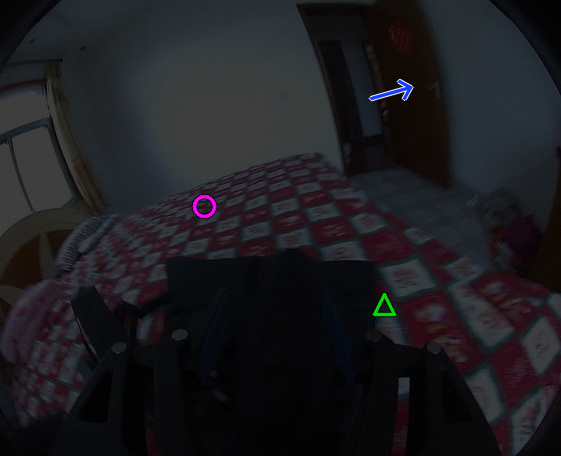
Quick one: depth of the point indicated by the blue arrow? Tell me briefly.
About 124.1 cm.
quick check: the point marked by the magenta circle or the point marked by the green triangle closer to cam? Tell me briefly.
Pretty sure it's the point marked by the green triangle.
